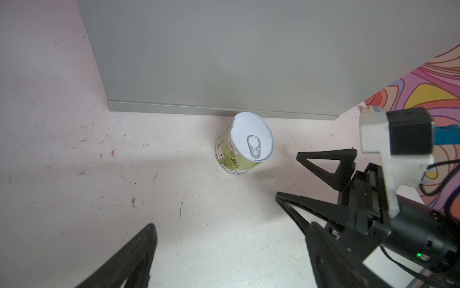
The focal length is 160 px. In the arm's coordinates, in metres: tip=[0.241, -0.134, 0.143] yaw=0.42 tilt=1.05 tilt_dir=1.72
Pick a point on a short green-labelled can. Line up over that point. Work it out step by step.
Short green-labelled can: pixel (245, 145)
Spot straight below the gripper: (183, 238)
Gap right in the picture ~ 0.057 m
Gap up in the picture ~ 0.103 m
Picture right, in the arm's axes = (cos(yaw), sin(yaw)) = (cos(0.42), sin(0.42)) = (0.913, 0.408)
Picture up, in the arm's axes = (-sin(yaw), cos(yaw)) = (-0.408, 0.913)
Move = gap right * picture right + gap up * picture up = 0.057 * (0.913, 0.408) + 0.103 * (-0.408, 0.913) = (0.010, 0.117) m
Target = tip + move = (0.241, -0.134) + (0.010, 0.117) = (0.251, -0.017) m
Distance to move = sqrt(0.010**2 + 0.117**2) = 0.117 m
Lined up already (within 0.02 m)? 0.117 >= 0.02, so no
